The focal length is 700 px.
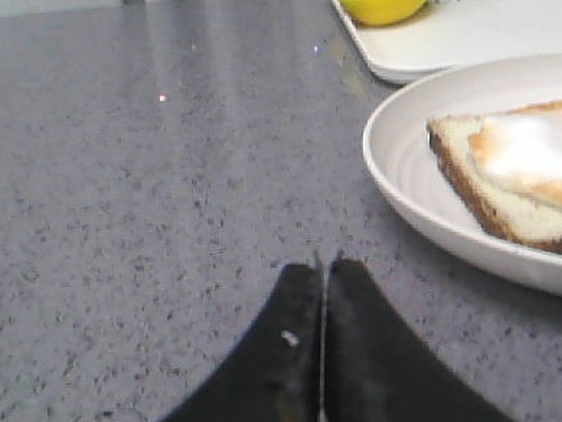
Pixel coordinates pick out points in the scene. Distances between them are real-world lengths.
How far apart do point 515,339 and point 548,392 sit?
23 millimetres

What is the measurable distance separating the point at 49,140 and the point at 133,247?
5.62 inches

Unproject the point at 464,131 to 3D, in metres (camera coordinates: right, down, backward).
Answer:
(0.081, -0.035, -0.306)

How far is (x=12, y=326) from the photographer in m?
0.259

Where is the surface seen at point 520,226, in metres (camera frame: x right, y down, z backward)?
(0.083, 0.006, -0.242)

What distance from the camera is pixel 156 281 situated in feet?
0.890

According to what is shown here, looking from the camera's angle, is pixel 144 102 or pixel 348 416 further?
pixel 144 102

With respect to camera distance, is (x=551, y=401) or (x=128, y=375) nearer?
(x=551, y=401)

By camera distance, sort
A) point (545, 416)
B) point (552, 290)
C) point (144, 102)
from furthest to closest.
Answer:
1. point (144, 102)
2. point (552, 290)
3. point (545, 416)

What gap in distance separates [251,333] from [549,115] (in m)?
0.237

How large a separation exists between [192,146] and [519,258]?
8.18 inches

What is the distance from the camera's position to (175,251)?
11.35 inches

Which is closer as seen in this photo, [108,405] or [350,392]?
[350,392]

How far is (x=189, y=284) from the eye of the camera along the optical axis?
0.876 ft

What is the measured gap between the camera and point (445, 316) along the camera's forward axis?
0.235 m

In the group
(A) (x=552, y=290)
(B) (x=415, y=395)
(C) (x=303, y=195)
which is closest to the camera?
(B) (x=415, y=395)

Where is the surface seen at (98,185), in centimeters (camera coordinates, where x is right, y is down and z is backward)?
(-8.8, -1.3, -34.7)

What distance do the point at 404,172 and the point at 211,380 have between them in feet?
0.762

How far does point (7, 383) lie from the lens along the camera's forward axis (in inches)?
9.22

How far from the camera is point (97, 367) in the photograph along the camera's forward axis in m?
0.235

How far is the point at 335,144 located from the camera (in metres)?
0.358

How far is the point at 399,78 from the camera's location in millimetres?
413

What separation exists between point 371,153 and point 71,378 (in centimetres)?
13.6
